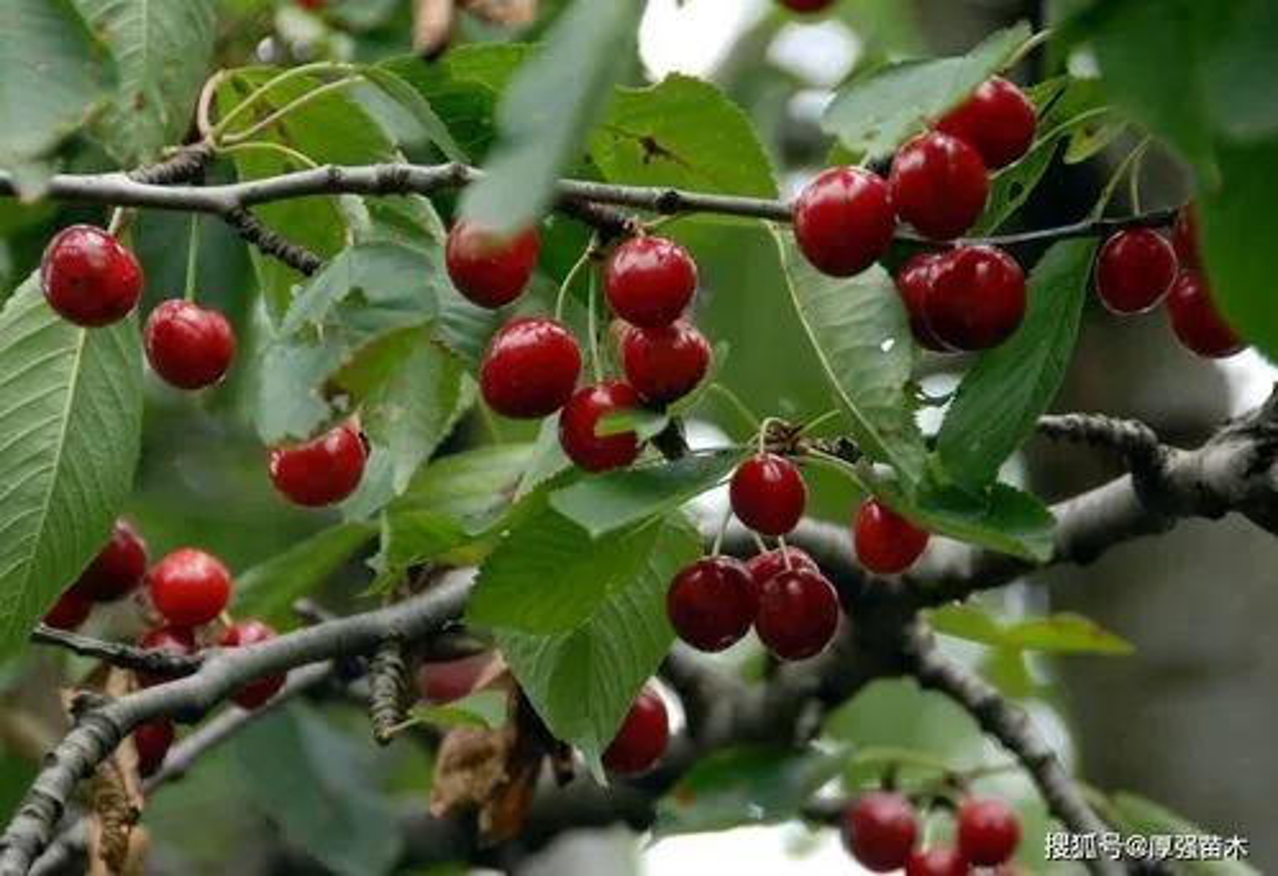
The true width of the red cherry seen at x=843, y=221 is 1.9 centimeters.
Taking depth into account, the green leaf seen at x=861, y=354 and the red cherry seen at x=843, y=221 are 2.7 centimeters apart.
